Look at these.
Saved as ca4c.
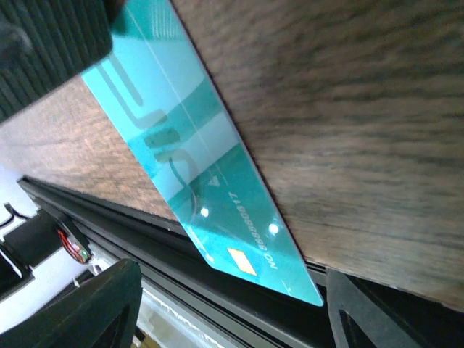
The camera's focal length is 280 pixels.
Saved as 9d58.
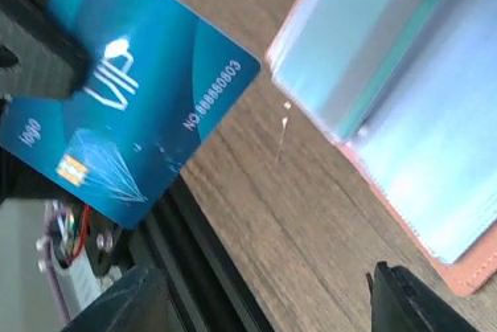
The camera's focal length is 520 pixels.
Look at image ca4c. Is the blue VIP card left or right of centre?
Left.
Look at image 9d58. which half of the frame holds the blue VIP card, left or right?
Left.
